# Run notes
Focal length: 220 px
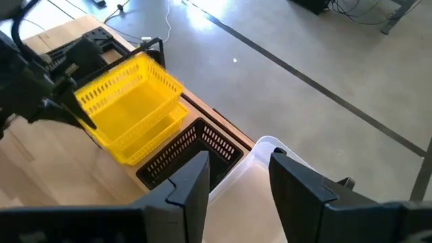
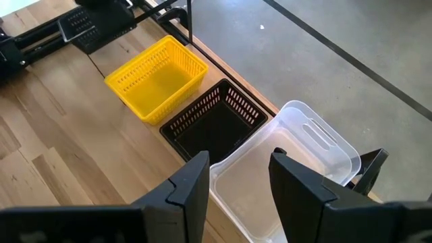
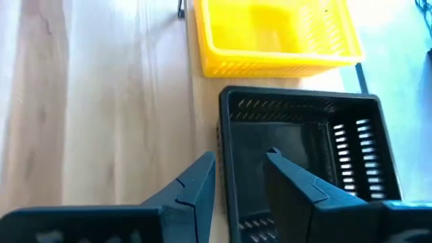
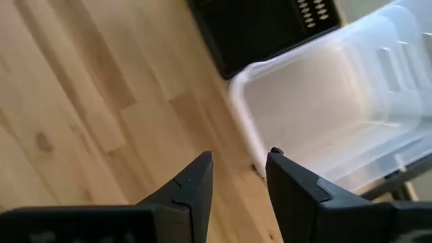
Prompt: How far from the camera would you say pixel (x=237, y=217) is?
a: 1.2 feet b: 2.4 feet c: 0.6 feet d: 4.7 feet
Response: a

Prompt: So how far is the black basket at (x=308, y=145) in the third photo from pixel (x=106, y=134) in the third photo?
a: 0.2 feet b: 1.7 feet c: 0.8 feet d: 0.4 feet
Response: c

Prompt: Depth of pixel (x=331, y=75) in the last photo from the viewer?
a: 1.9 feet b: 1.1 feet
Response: b

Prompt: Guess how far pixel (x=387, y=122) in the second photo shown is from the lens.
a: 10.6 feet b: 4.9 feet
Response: b

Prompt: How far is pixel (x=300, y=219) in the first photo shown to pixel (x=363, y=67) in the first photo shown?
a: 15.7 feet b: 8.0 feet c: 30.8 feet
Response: b

